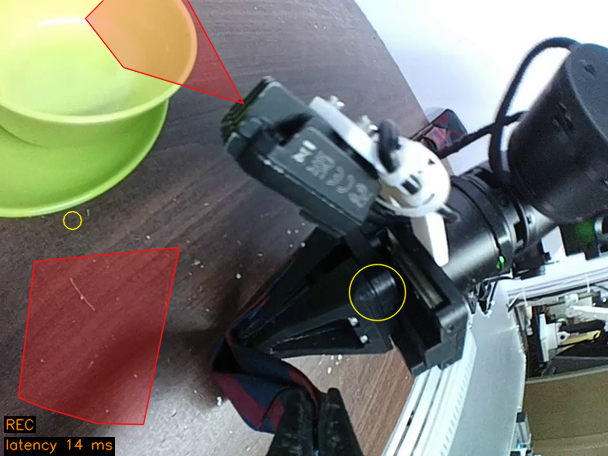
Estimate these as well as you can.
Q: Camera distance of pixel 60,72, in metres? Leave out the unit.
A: 0.113
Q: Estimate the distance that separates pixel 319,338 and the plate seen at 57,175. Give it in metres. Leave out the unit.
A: 0.149
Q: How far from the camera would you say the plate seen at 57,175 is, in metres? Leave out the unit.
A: 0.112
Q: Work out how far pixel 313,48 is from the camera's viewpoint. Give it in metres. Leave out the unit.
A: 0.323
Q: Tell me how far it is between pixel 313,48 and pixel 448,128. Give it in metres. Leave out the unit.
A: 0.384
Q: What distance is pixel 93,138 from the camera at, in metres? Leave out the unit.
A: 0.105
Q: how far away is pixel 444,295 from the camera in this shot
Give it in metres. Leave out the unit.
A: 0.111
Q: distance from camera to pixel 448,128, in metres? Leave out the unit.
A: 0.588
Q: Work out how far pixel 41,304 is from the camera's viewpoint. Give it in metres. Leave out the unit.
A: 0.102
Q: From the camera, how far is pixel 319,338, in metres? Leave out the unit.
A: 0.154
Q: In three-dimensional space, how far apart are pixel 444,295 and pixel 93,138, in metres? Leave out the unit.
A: 0.152
